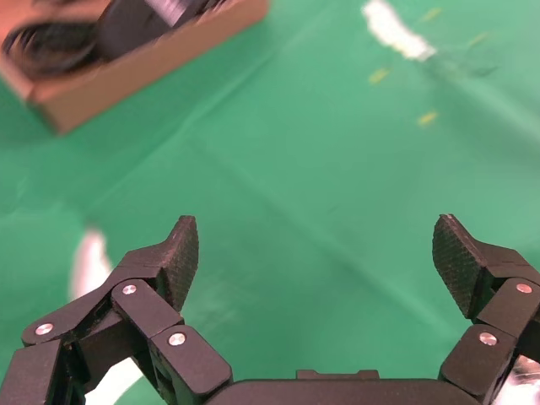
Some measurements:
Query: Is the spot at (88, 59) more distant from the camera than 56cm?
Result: No
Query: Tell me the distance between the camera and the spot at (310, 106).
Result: ~34.4cm
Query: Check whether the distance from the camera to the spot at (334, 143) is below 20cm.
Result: No
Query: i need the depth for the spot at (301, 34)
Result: ~37.0cm
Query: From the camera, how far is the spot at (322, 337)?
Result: ~28.2cm
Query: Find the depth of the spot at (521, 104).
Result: ~37.9cm
